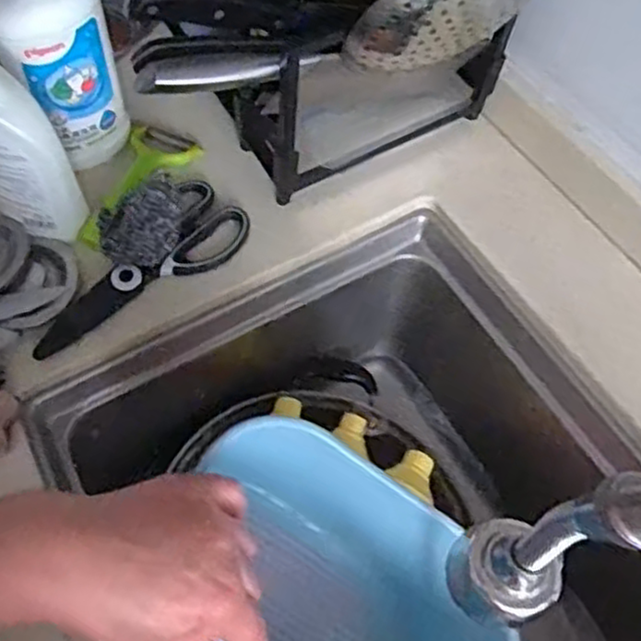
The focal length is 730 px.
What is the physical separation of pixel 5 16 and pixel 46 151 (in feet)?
0.333

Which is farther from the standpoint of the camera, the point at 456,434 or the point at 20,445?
the point at 456,434

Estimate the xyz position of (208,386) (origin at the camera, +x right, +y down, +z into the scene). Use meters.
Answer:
(-0.103, 0.059, 0.658)

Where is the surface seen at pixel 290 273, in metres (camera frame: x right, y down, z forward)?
(-0.027, -0.040, 0.611)

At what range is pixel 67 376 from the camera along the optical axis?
549 mm

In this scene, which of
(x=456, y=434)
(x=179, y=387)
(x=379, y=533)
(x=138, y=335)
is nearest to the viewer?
(x=379, y=533)

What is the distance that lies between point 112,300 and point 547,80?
1.316ft

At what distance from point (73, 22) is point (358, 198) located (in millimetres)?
279

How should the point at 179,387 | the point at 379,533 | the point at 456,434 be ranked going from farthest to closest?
the point at 456,434, the point at 179,387, the point at 379,533

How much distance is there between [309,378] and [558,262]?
0.247m

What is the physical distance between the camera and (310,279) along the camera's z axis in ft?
2.067

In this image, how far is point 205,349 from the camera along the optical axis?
615 mm

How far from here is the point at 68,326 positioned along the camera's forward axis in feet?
1.804

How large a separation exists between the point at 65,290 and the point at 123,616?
0.976ft

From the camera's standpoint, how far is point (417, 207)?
0.641m

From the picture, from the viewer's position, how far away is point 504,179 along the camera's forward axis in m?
0.653

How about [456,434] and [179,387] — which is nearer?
[179,387]

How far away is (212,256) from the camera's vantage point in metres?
0.596

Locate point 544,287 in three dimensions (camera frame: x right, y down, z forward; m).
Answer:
(0.173, -0.029, 0.615)

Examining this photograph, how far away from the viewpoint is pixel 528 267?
0.620 m

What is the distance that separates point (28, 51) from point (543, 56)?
0.415 meters

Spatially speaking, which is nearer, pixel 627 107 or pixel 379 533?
pixel 379 533

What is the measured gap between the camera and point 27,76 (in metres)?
0.515
